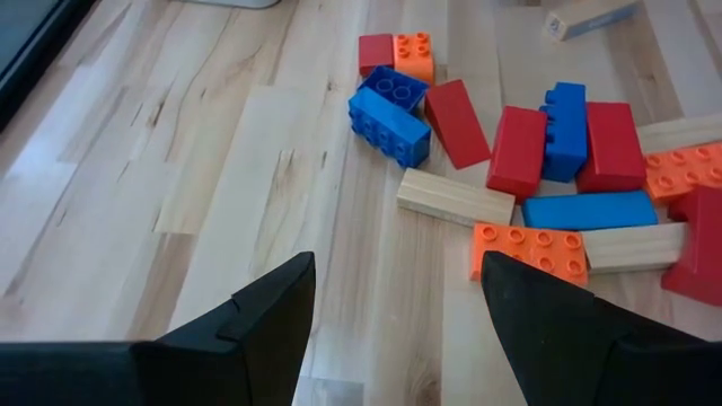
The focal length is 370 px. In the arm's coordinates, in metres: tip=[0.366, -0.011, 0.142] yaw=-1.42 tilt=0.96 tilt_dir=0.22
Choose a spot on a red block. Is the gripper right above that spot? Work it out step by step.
Red block: pixel (447, 107)
Where the gripper would land: (404, 361)
Gap right in the image ~ 0.043 m
Gap up in the image ~ 0.170 m
Image right, in the arm's axes = (cos(yaw), sin(yaw)) = (cos(-1.42), sin(-1.42)) = (0.150, -0.989)
Image up, in the arm's axes = (-sin(yaw), cos(yaw)) = (0.989, 0.150)
Move = gap right * image right + gap up * image up = 0.043 * (0.150, -0.989) + 0.170 * (0.989, 0.150) = (0.175, -0.017) m
New position = tip + move = (0.366, -0.011) + (0.175, -0.017) = (0.541, -0.028) m
Length of the move = sqrt(0.175**2 + (-0.017)**2) = 0.176 m
Lined up (within 0.02 m)? 0.176 >= 0.02, so no
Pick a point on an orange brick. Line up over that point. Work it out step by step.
Orange brick: pixel (547, 248)
Where the gripper would land: (404, 361)
Gap right in the image ~ 0.088 m
Gap up in the image ~ 0.055 m
Image right, in the arm's axes = (cos(yaw), sin(yaw)) = (cos(-1.42), sin(-1.42)) = (0.150, -0.989)
Image up, in the arm's axes = (-sin(yaw), cos(yaw)) = (0.989, 0.150)
Move = gap right * image right + gap up * image up = 0.088 * (0.150, -0.989) + 0.055 * (0.989, 0.150) = (0.068, -0.079) m
New position = tip + move = (0.366, -0.011) + (0.068, -0.079) = (0.434, -0.090) m
Length of the move = sqrt(0.068**2 + (-0.079)**2) = 0.104 m
Lined up before moving (within 0.02 m)? 0.104 >= 0.02, so no
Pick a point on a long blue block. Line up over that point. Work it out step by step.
Long blue block: pixel (595, 210)
Where the gripper would land: (404, 361)
Gap right in the image ~ 0.126 m
Gap up in the image ~ 0.081 m
Image right, in the arm's axes = (cos(yaw), sin(yaw)) = (cos(-1.42), sin(-1.42)) = (0.150, -0.989)
Image up, in the arm's axes = (-sin(yaw), cos(yaw)) = (0.989, 0.150)
Move = gap right * image right + gap up * image up = 0.126 * (0.150, -0.989) + 0.081 * (0.989, 0.150) = (0.099, -0.112) m
New position = tip + move = (0.366, -0.011) + (0.099, -0.112) = (0.465, -0.123) m
Length of the move = sqrt(0.099**2 + (-0.112)**2) = 0.149 m
Lined up before moving (within 0.02 m)? 0.149 >= 0.02, so no
